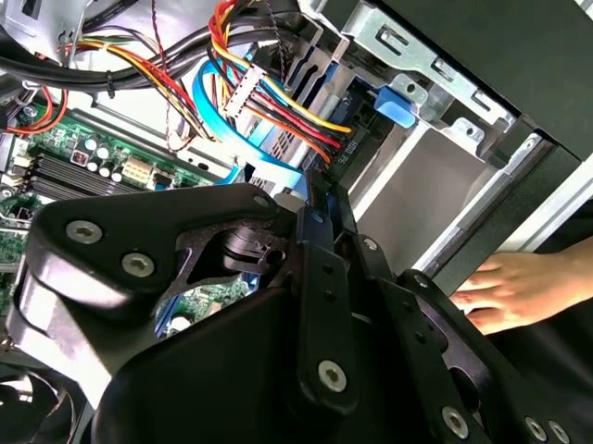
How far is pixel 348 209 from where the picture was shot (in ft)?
0.478

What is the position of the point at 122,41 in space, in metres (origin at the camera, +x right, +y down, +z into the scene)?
(-0.113, -0.117, 0.237)

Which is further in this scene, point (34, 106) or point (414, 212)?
point (34, 106)

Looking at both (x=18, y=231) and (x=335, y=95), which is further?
(x=18, y=231)

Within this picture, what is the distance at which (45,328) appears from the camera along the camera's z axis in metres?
0.072

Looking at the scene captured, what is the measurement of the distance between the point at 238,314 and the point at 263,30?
0.590 feet

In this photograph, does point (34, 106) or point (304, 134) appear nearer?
point (304, 134)

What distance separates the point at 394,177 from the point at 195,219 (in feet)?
0.672

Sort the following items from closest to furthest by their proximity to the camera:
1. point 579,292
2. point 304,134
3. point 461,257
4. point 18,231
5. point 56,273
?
1. point 56,273
2. point 304,134
3. point 461,257
4. point 18,231
5. point 579,292

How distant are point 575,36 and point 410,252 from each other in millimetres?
129

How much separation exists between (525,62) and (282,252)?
0.366 ft

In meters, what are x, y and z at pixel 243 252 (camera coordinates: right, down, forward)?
(-0.016, 0.010, 0.111)

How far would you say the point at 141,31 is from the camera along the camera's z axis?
250mm

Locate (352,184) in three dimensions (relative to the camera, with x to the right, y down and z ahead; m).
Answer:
(0.027, -0.017, 0.171)

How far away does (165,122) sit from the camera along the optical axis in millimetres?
283

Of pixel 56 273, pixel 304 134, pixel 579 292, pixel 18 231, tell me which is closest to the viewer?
pixel 56 273

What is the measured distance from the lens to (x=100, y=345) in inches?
2.56

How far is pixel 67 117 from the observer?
262 millimetres

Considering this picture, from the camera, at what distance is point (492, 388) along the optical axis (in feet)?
0.290

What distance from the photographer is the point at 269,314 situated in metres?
0.081

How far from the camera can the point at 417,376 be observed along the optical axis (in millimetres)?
73

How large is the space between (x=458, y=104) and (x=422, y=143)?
9.5 centimetres

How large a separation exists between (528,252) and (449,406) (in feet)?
1.415
